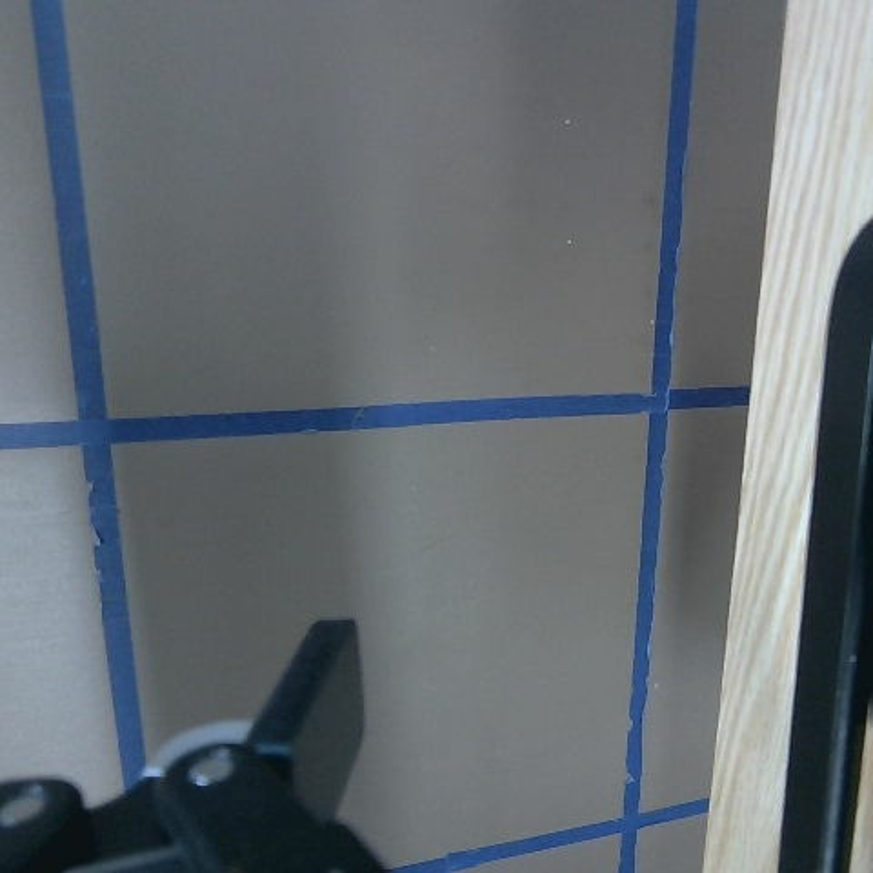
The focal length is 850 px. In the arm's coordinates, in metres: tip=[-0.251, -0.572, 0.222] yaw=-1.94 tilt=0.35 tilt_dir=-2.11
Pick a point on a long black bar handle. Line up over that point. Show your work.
Long black bar handle: at (850, 544)
Going straight down, the gripper lands at: (414, 397)
Offset right in the image ≈ 0.029 m
Offset up in the image ≈ 0.026 m, ignoring height (the point only appears below the landing spot because of the viewpoint)
Image right, in the arm's axes = (cos(yaw), sin(yaw)) = (cos(-1.94), sin(-1.94)) = (-0.361, -0.933)
Image up, in the arm's axes = (-sin(yaw), cos(yaw)) = (0.933, -0.361)
Move = offset right × image right + offset up × image up = 0.029 × (-0.361, -0.933) + 0.026 × (0.933, -0.361) = (0.014, -0.036) m
New position = tip + move = (-0.251, -0.572) + (0.014, -0.036) = (-0.237, -0.608) m
Length of the move = √(0.014² + (-0.036)²) = 0.039 m
Lined up to begin with (within 0.02 m)? 0.039 ≥ 0.02, so no
